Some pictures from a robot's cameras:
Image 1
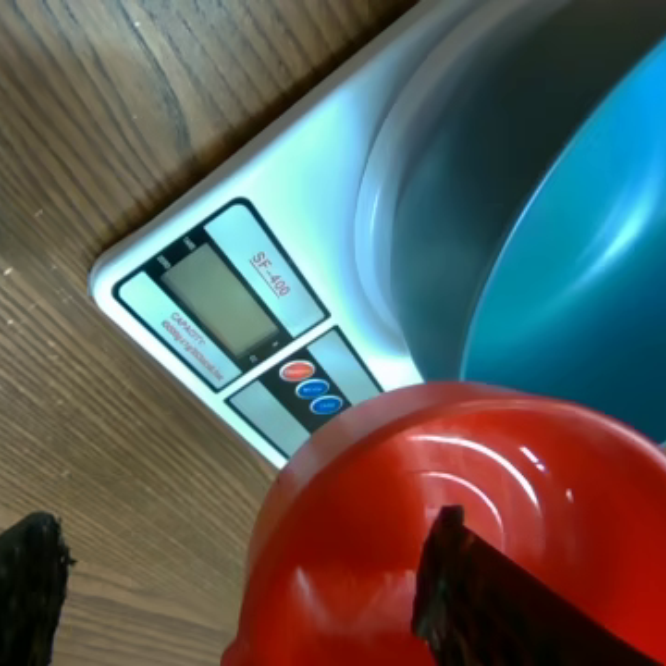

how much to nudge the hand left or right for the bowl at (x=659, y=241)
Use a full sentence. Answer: The left/right displacement of the bowl at (x=659, y=241) relative to the tool tip is 16.2 cm to the right.
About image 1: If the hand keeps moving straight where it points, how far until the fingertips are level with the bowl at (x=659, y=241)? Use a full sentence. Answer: The gripper's remaining advance to be level with the bowl at (x=659, y=241) is 15.8 cm.
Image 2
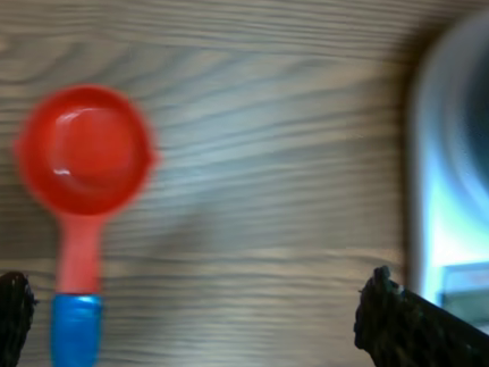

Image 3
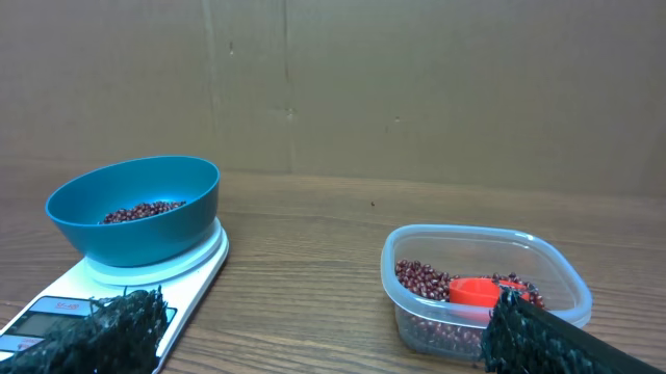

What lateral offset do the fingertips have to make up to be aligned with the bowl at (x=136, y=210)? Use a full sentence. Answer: Relative to the jaws, the side-to-side position of the bowl at (x=136, y=210) is 23.5 cm to the left.
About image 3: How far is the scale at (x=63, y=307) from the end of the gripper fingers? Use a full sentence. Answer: From the fingertips, the distance to the scale at (x=63, y=307) comes to 34.1 cm.
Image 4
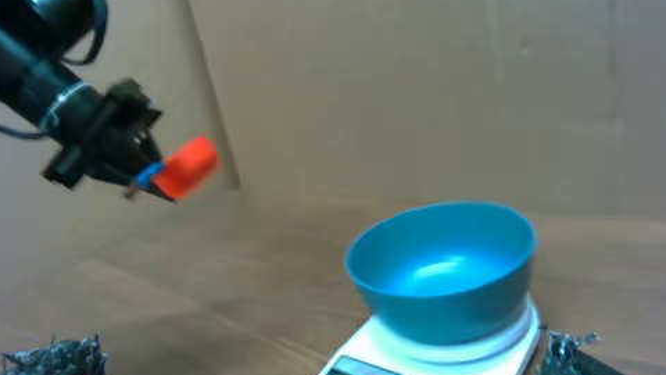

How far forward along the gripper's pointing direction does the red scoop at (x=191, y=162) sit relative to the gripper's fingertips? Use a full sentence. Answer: Measured along the approach axis, the fingertips are short of the red scoop at (x=191, y=162) by 29.7 cm.
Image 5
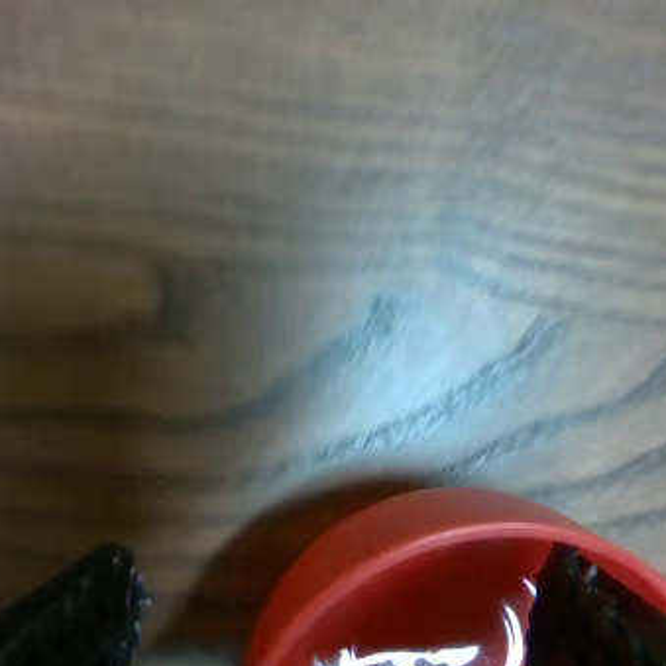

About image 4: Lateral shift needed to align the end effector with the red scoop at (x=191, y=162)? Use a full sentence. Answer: The left/right displacement of the red scoop at (x=191, y=162) relative to the tool tip is 11.8 cm to the left.
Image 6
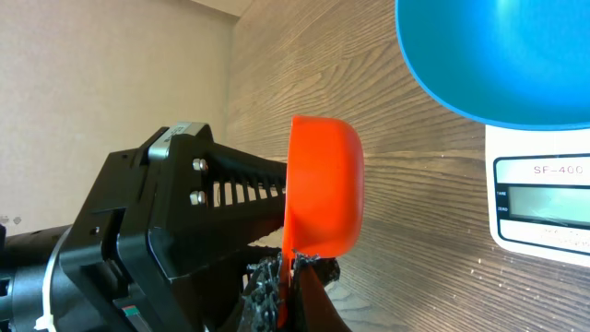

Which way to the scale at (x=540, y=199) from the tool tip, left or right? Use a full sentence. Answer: Aligning the TCP with the scale at (x=540, y=199) requires a shift to the right.
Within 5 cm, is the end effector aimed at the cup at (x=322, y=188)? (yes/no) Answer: yes
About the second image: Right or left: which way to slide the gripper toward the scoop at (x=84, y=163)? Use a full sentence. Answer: The lateral correction needed for the scoop at (x=84, y=163) is to the left.
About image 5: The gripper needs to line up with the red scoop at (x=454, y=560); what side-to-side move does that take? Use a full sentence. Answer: The sideways correction needed to align the end effector with the red scoop at (x=454, y=560) is 1.8 cm to the right.
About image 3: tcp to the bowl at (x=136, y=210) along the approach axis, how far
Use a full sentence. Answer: Measured along the approach axis, the fingertips are short of the bowl at (x=136, y=210) by 28.1 cm.
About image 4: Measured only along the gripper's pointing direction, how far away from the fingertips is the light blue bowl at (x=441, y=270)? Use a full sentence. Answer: Looking down the gripper's axis, the fingertips are behind the light blue bowl at (x=441, y=270) by 32.6 cm.
